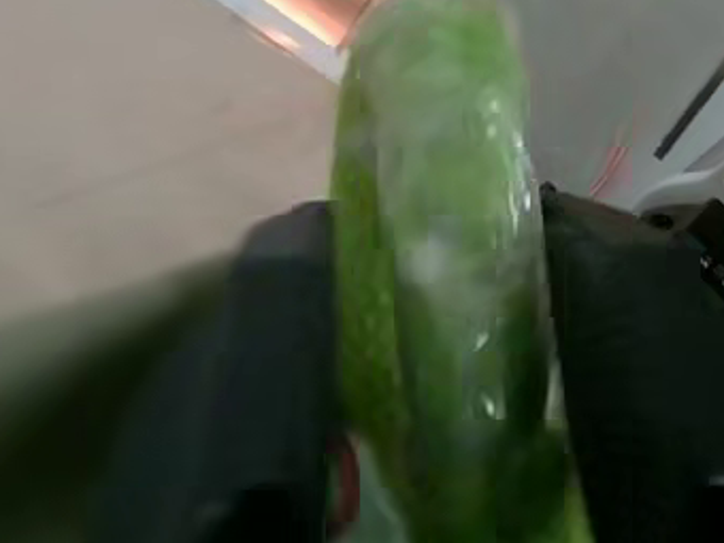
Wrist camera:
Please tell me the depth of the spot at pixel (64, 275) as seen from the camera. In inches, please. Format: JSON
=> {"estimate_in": 13.8}
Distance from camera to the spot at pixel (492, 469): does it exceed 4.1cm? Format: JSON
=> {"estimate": true}
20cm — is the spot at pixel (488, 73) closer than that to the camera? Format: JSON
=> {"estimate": true}
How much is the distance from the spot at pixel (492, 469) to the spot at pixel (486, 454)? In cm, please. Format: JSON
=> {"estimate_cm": 0.2}
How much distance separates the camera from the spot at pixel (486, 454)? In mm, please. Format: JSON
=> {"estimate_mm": 86}
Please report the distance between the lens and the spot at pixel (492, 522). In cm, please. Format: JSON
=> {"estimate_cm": 8.8}
